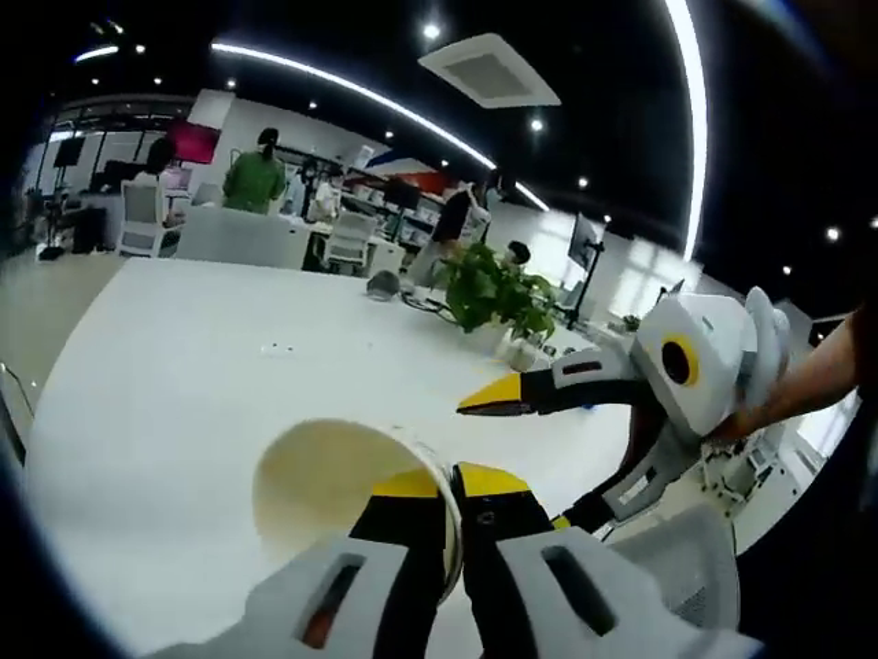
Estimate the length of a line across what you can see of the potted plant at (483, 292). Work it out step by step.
Physical size ≈ 38.7 cm
Edges: (443, 269), (551, 331)
Size in pixels = √((551 - 443)² + (331 - 269)²) = 125 px
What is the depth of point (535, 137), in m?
3.455
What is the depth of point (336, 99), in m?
3.373
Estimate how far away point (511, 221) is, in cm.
613.5
